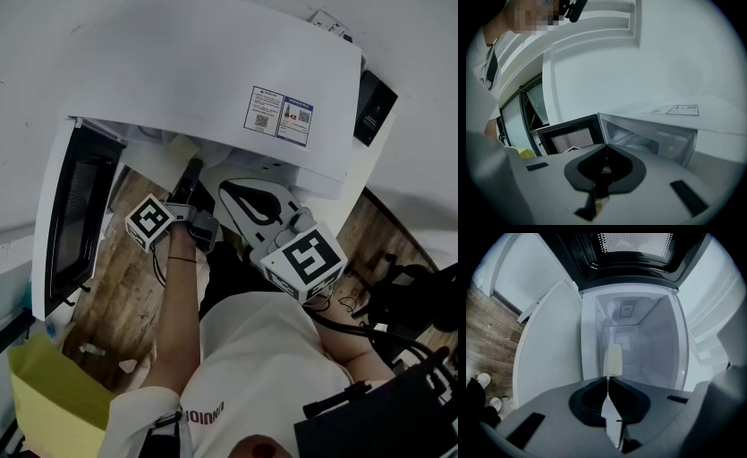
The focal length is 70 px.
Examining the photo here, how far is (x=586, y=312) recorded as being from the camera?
0.124 meters

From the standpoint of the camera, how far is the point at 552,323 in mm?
82

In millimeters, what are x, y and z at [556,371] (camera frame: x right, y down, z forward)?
(-83, 43, 86)

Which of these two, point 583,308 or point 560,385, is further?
point 583,308

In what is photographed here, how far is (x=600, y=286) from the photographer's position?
112 millimetres

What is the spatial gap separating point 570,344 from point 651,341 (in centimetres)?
26.1

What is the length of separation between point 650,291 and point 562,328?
192 millimetres

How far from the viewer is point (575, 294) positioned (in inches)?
4.55

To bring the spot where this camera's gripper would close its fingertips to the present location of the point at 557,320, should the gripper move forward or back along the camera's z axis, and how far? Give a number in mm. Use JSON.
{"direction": "back", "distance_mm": 21}

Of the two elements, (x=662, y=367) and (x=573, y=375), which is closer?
(x=573, y=375)

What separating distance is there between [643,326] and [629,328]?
0.298ft

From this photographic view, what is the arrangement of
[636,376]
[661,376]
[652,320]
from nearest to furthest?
[661,376], [652,320], [636,376]

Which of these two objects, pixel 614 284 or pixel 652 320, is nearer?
pixel 614 284

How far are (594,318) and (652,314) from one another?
0.199 meters

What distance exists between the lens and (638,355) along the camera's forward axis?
1.122 ft

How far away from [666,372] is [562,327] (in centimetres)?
26.1

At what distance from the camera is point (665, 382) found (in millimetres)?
133

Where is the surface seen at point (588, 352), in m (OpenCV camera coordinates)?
(-0.037, 0.014, 0.120)

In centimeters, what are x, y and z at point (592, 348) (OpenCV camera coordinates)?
(-2.9, 0.7, 12.0)

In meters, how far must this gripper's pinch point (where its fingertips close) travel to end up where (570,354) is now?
0.089

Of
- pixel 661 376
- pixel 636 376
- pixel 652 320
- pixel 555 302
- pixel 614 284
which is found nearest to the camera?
pixel 555 302

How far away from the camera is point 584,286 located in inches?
4.24

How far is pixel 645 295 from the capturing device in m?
0.117

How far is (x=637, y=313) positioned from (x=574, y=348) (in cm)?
27.0

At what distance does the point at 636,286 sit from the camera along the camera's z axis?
106mm

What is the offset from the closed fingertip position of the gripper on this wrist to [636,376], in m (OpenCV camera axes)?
(0.132, 0.104, 0.185)

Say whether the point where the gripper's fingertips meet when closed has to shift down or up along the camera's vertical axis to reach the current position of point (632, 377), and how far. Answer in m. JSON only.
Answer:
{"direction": "down", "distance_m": 0.106}
